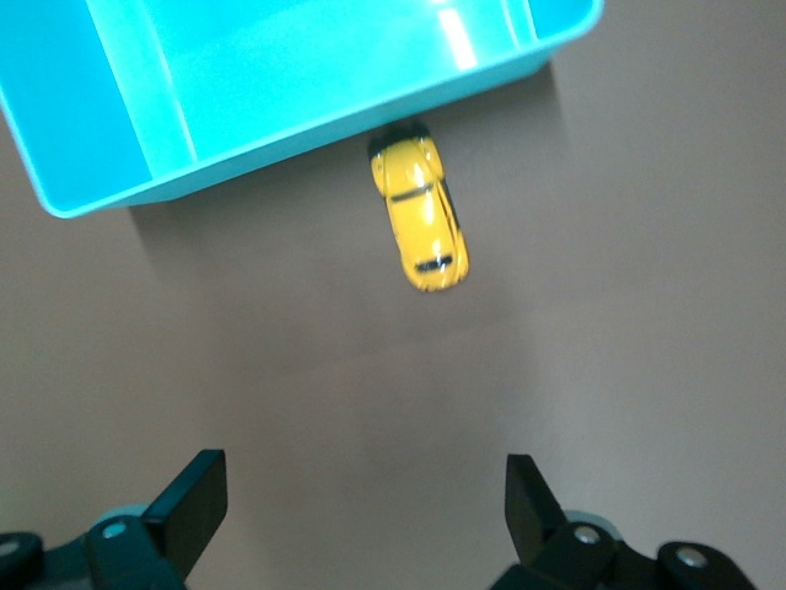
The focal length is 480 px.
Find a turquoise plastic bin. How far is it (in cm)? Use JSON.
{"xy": [138, 101], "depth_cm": 35.0}
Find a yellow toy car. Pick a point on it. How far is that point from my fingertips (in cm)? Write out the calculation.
Where the fingertips would meet: pixel (367, 480), depth ≈ 16.4 cm
Yellow toy car: pixel (408, 171), depth ≈ 31.6 cm
Forward = object depth - fingertip depth = 31.6 - 16.4 = 15.2 cm
Right of the fingertips ≈ 1.8 cm
Down from the fingertips ≈ -14.8 cm
Total distance = √(forward² + right² + down²) = √(15.2² + 1.8² + (-14.8)²) = 21.3 cm
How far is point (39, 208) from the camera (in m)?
0.389
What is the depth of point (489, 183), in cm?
34.3
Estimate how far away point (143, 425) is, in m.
0.415
